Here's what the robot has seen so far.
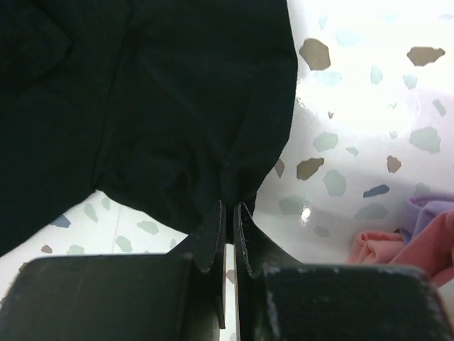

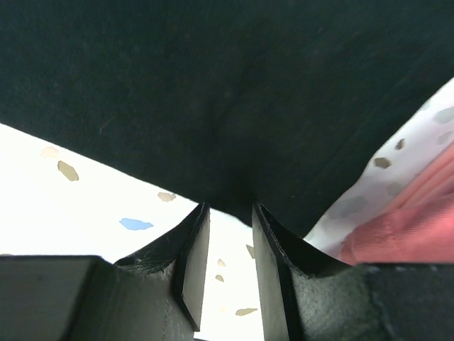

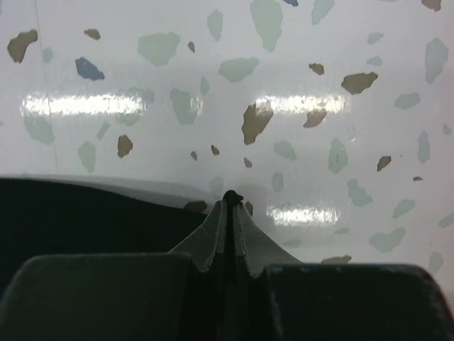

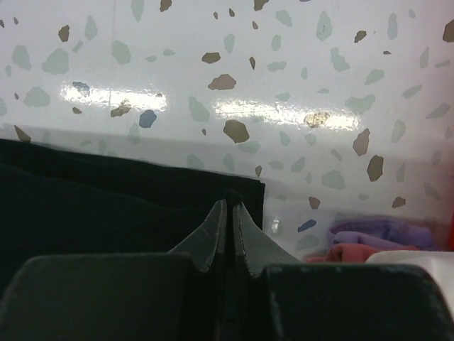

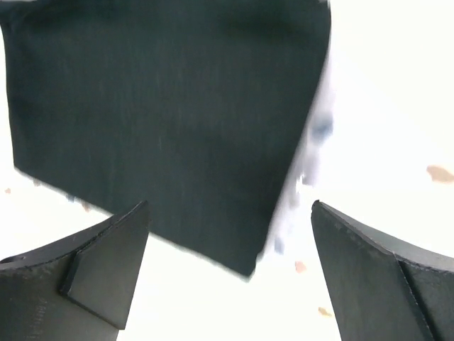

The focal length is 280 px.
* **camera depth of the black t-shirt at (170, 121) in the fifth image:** 21 centimetres
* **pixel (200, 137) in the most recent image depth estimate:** 20 centimetres
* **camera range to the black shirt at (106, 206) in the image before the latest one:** 22 centimetres
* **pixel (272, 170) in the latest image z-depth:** 18 centimetres
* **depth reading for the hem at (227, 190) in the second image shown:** 15 centimetres
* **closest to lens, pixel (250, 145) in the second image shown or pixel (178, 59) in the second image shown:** pixel (178, 59) in the second image shown
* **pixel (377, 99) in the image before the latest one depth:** 21 centimetres
